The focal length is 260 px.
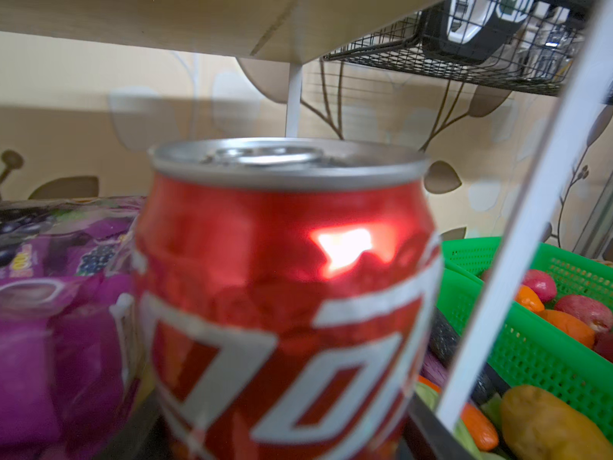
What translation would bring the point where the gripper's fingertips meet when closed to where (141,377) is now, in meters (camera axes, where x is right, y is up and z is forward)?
(-0.058, -0.006, 0.006)

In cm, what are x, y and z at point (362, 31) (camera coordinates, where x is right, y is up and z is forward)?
(2.7, 9.3, 13.2)

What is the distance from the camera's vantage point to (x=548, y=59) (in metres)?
0.230

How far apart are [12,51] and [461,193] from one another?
60.9 cm

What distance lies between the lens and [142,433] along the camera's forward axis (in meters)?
0.060

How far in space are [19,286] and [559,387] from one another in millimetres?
426

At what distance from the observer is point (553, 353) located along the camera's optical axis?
28.9 centimetres

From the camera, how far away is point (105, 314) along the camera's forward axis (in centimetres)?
8.6

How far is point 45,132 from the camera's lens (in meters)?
0.238

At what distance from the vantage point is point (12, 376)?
2.38 inches

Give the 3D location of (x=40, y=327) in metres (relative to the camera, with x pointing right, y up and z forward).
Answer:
(-0.077, -0.026, 0.067)

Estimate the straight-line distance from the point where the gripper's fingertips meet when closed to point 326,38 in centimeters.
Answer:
16.0

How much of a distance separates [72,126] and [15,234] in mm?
196

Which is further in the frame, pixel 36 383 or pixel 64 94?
pixel 64 94

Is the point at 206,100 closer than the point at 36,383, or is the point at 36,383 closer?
the point at 36,383

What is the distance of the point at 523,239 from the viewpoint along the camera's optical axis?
7.2 centimetres

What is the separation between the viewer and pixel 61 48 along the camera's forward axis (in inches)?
8.65

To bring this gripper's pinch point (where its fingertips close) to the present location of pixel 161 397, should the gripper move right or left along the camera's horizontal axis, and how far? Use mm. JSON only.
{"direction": "left", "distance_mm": 24}

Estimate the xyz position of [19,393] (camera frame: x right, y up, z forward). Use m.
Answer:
(-0.076, -0.041, 0.061)

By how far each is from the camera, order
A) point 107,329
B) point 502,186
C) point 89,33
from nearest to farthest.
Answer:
1. point 107,329
2. point 89,33
3. point 502,186

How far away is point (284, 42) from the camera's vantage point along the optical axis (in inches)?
6.12

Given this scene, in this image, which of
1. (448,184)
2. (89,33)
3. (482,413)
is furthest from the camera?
(448,184)

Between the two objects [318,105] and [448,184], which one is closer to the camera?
[318,105]

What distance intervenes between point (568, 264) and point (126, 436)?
67.3 cm

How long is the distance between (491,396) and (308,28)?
35.1cm

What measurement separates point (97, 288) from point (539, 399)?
0.342 m

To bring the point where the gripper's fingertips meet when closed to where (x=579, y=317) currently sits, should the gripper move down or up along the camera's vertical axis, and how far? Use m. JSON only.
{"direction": "down", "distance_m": 0.074}
